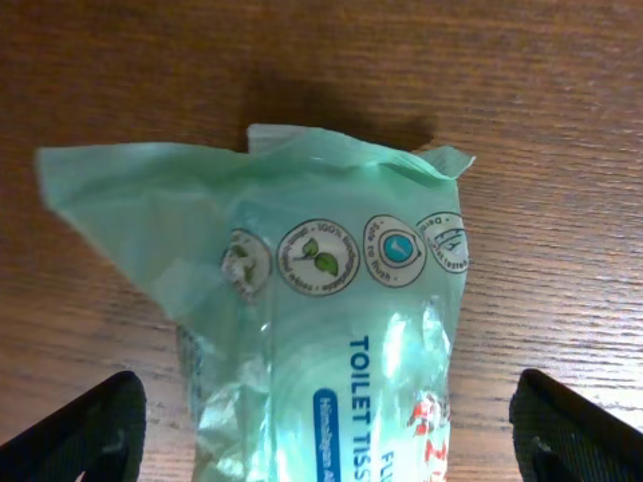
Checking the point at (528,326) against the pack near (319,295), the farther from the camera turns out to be the point at (528,326).
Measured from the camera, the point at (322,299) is 8.0 cm away.
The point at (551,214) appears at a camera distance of 11.3 cm.
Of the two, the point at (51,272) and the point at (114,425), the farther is the point at (51,272).
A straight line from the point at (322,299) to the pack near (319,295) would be 0.1 cm long.
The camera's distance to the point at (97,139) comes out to 11.2 cm.
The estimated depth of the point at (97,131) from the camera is 11.2 cm.
